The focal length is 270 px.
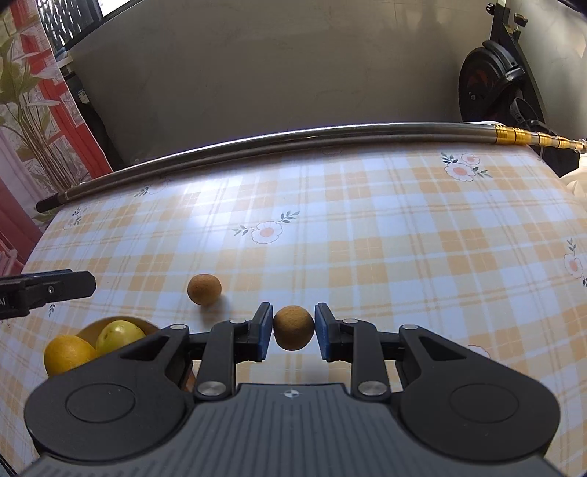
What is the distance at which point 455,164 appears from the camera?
28.7cm

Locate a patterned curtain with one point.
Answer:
(37, 128)

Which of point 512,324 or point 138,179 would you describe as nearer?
point 512,324

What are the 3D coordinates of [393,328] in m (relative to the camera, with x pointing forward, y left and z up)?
(0.182, -0.074, -0.062)

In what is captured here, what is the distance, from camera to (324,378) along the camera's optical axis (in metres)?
0.169

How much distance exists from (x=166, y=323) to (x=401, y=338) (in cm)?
20.7

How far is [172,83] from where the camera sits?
1142mm

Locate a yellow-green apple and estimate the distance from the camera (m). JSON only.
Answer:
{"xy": [119, 336], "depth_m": 0.167}

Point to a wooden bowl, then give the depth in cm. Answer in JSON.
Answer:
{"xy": [88, 328], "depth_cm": 19.6}

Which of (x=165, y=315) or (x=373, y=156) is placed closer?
(x=165, y=315)

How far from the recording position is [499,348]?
0.483 feet

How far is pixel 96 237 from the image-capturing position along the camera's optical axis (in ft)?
1.102

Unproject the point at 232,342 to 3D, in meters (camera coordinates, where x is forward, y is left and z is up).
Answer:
(0.080, 0.018, -0.031)

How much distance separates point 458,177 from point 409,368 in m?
0.279

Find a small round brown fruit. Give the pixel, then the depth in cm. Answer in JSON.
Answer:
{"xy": [294, 327], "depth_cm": 12.3}

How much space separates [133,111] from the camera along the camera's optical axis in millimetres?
1243

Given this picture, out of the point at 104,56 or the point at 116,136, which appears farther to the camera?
the point at 116,136

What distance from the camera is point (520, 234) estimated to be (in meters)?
0.203

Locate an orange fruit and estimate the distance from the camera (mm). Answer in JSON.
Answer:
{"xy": [68, 354], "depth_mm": 153}

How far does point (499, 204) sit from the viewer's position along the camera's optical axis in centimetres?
23.2

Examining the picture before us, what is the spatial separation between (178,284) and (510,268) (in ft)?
1.023

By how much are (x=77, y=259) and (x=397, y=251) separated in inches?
16.31
